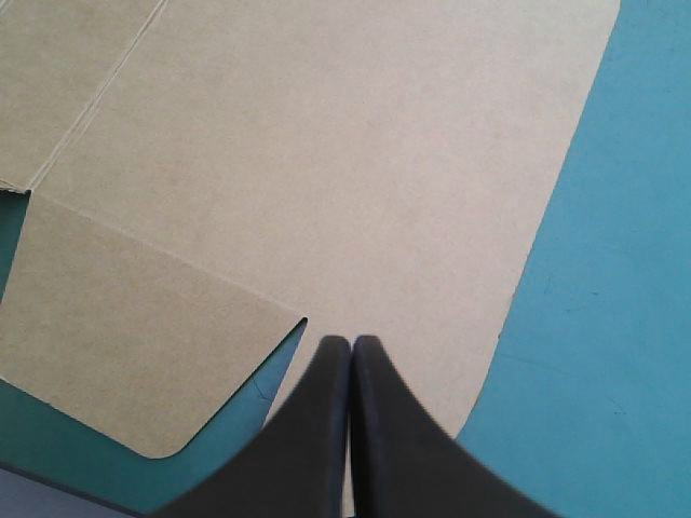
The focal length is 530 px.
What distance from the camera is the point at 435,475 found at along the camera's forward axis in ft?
0.23

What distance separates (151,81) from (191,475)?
233 millimetres

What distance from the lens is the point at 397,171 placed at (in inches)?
12.77

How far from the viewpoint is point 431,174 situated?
12.76 inches

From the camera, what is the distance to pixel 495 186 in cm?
32.3

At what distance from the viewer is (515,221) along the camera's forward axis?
0.32m

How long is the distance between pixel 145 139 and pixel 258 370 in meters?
0.16

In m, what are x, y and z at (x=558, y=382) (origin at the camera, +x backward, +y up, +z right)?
(-0.289, -0.080, 0.115)

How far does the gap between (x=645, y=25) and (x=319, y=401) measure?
38.1 centimetres

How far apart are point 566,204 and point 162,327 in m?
0.24

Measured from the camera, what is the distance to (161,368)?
0.29 m

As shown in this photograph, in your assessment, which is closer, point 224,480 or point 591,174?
point 224,480

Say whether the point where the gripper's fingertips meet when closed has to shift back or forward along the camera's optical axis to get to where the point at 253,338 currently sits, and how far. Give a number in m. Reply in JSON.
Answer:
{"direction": "forward", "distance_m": 0.169}

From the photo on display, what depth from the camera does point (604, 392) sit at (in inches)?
11.34

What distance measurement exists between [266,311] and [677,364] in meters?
0.23

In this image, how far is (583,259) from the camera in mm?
310

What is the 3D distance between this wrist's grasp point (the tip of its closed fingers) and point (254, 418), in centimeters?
17.7

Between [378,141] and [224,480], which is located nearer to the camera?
[224,480]

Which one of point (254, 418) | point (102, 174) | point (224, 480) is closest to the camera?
point (224, 480)

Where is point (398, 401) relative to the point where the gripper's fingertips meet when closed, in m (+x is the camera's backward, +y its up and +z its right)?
(0.032, 0.004, 0.008)

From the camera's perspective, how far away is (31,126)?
32.7 centimetres

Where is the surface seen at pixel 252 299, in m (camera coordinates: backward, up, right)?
(-0.298, -0.037, -0.052)

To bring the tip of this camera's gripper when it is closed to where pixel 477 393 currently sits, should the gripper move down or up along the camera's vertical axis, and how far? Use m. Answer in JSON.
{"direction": "down", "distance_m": 0.053}

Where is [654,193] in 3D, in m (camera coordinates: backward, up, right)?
(-0.324, 0.024, 0.187)

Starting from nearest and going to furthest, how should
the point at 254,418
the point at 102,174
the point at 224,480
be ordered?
the point at 224,480 → the point at 254,418 → the point at 102,174

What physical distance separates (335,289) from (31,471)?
17.8 cm
